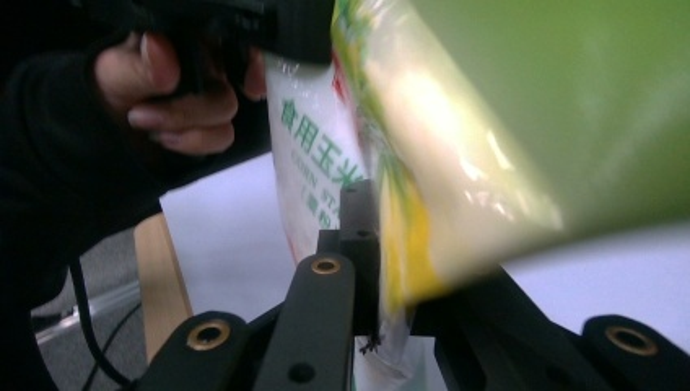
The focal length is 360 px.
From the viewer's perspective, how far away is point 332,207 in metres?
0.140

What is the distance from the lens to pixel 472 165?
0.062 m

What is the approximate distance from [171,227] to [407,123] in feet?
1.599

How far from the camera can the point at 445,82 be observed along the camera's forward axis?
0.066m

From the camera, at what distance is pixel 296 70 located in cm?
13.1

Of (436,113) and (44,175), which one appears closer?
(436,113)

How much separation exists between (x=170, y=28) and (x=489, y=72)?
12.5cm

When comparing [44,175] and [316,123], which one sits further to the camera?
[44,175]

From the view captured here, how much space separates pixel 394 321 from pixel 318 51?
86mm

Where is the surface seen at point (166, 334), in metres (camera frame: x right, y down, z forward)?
(-0.180, 0.142, 0.357)

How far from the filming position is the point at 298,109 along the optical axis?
133 millimetres

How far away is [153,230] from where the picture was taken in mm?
518

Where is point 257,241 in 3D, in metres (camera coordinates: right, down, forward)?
(-0.106, 0.057, 0.434)

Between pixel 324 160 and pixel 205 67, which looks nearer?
pixel 324 160

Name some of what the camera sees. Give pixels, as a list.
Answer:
- bag (383, 162)

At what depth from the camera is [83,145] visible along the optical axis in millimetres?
185

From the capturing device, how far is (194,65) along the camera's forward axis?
0.153m
